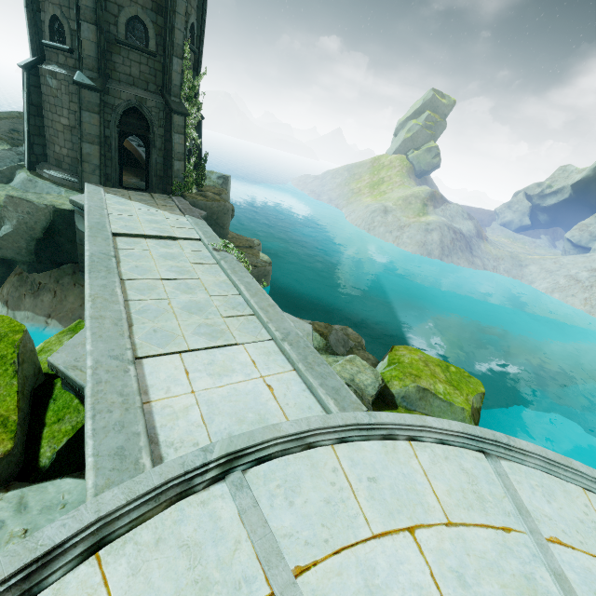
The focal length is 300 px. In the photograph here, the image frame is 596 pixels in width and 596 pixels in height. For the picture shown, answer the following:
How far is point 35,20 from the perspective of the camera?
12.0m

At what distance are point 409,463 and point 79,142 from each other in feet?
54.0

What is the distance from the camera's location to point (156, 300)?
7.09 metres

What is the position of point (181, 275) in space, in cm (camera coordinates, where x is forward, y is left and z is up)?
(841, 330, 64)

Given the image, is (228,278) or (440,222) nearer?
(228,278)

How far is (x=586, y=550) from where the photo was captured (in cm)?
425

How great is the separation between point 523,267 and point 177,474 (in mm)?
53540

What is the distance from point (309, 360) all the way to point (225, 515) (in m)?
3.17

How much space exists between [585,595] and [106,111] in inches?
745

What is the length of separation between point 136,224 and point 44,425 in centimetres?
770

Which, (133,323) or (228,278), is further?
(228,278)

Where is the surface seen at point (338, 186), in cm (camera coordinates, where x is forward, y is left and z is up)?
(6481, -881, 2420)

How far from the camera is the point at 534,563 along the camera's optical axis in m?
3.91

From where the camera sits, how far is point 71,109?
1266 centimetres

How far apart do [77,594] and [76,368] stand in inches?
114

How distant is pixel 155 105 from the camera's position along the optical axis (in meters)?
13.5

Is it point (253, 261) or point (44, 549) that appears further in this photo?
point (253, 261)

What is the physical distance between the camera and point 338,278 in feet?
127

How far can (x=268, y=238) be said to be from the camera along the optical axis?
49.8 m

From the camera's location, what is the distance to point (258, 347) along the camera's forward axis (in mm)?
6527

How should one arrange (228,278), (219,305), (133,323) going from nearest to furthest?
(133,323) → (219,305) → (228,278)

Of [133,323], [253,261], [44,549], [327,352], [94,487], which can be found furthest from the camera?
[253,261]

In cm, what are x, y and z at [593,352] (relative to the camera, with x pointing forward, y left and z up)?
(3256, -3231, -595)
